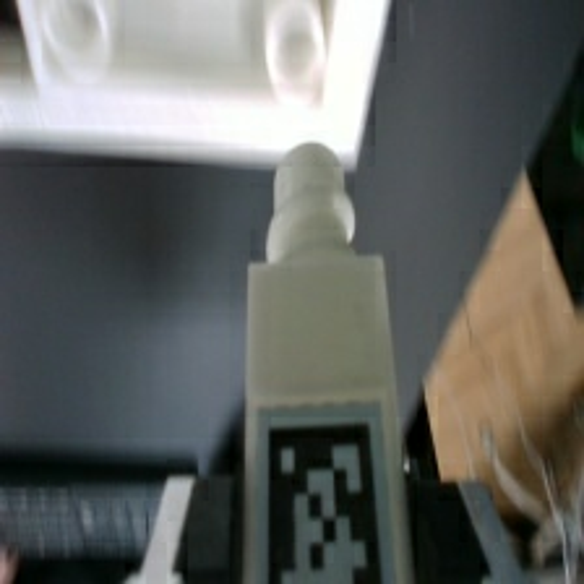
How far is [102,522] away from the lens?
0.532 meters

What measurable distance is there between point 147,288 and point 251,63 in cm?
16.5

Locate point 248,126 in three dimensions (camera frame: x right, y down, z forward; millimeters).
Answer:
(-28, -54, 244)

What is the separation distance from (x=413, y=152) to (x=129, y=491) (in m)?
0.395

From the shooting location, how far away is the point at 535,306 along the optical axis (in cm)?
180.2

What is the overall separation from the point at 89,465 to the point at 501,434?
230.3cm

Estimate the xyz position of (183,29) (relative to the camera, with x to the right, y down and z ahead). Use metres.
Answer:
(-0.066, -0.085, 0.242)

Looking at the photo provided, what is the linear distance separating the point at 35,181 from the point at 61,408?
0.605 feet

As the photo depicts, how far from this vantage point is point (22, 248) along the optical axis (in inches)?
12.44

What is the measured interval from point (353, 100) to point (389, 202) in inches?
3.72

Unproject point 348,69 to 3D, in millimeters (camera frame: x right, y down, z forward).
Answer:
(29, -70, 235)

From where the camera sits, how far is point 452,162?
313 mm

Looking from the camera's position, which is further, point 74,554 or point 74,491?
point 74,554

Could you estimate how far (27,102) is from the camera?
23.7cm

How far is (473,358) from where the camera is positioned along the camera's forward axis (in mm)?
1946

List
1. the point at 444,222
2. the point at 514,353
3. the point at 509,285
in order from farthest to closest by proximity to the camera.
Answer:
the point at 514,353 > the point at 509,285 > the point at 444,222

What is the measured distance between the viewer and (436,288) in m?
0.384

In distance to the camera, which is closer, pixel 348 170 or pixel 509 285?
pixel 348 170

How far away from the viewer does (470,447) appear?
2332mm

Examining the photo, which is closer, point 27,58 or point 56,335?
point 27,58

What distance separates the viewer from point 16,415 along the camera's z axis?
1.384ft

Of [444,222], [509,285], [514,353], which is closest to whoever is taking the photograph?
[444,222]

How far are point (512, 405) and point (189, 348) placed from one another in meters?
2.170
